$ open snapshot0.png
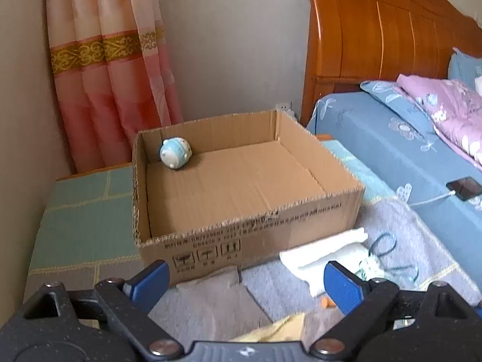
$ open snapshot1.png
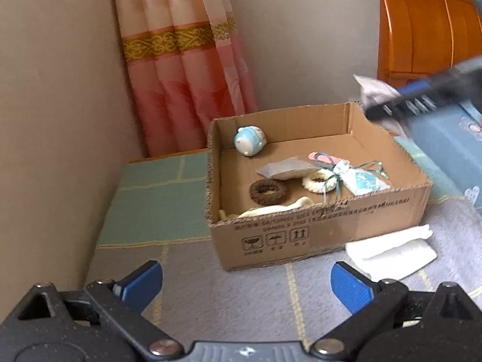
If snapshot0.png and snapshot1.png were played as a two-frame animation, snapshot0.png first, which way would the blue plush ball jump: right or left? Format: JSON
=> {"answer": "right"}
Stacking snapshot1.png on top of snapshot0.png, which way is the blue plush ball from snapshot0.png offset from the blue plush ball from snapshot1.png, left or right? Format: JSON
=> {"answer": "left"}
